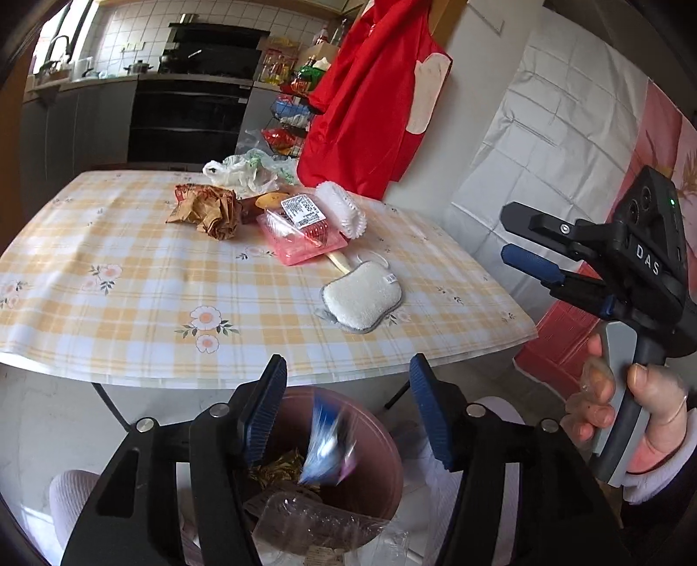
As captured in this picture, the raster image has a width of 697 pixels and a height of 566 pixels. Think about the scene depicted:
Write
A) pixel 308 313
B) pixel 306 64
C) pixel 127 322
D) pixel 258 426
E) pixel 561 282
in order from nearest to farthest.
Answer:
pixel 258 426, pixel 561 282, pixel 127 322, pixel 308 313, pixel 306 64

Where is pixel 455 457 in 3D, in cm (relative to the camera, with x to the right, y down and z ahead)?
(3.1, 4.8, 6.1)

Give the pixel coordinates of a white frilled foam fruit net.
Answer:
(342, 209)

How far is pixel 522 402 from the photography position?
1.052 metres

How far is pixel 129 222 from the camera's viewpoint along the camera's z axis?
354mm

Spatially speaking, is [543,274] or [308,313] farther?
[308,313]

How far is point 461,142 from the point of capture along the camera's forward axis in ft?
2.615

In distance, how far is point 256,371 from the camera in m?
0.267

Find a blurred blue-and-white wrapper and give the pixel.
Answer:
[324,453]

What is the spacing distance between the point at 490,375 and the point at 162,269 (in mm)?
1336

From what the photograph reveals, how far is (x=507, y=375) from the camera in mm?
1060

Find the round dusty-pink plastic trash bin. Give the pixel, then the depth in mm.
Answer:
(384, 461), 357 mm

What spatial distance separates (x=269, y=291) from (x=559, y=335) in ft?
3.607

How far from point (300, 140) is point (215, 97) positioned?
0.839m

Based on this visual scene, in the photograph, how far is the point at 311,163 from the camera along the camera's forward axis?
36.12 inches

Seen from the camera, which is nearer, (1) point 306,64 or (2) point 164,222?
(2) point 164,222

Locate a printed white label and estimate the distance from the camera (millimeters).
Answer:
[303,209], 452 millimeters

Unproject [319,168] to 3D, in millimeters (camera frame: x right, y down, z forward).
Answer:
(-84, -382, 782)

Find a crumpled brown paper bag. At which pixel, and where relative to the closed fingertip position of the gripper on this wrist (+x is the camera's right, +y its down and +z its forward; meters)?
(209, 211), offset (-0.220, -0.159, 0.246)

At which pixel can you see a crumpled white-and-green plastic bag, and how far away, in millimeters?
(245, 172), 542 millimeters

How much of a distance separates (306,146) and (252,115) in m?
1.078

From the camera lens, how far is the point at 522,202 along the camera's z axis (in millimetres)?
797

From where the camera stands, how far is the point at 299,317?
35.2 centimetres
